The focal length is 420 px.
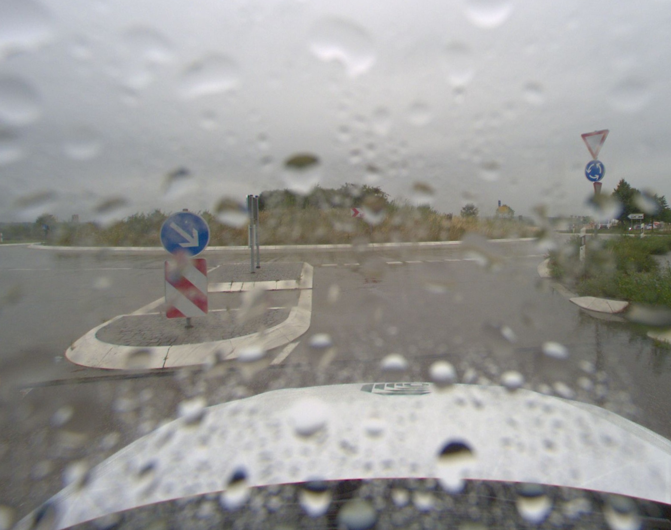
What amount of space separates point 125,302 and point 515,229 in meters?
27.9

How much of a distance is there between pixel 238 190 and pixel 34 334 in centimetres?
372

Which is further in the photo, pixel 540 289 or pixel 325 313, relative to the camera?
pixel 540 289

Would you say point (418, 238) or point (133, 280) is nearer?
point (133, 280)

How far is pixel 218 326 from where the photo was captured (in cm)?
580

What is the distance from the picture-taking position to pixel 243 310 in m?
5.91

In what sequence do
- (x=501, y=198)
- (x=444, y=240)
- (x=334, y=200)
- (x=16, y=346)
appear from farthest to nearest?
(x=501, y=198), (x=334, y=200), (x=444, y=240), (x=16, y=346)

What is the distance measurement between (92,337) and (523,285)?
8.02 metres

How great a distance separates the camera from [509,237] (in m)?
25.7

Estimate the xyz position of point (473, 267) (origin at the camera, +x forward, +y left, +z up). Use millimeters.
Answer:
(12595, -4355, -68)

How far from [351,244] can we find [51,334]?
51.5ft

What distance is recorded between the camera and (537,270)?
11.4m

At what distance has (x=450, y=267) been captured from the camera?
12527 millimetres

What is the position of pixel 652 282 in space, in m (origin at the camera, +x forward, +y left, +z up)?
(5.72, -4.77, -0.28)

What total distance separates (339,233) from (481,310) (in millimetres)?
17519

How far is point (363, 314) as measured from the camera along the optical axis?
6.94m

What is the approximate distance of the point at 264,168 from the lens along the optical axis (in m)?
5.80

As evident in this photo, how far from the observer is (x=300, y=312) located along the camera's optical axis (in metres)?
6.79

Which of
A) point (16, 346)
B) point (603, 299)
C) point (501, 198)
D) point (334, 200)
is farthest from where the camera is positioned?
point (501, 198)

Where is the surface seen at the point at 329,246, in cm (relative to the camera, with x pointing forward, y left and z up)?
(2127, 18, 98)

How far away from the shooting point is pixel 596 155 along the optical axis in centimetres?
1017

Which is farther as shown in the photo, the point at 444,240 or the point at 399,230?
the point at 399,230

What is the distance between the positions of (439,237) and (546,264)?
12786mm
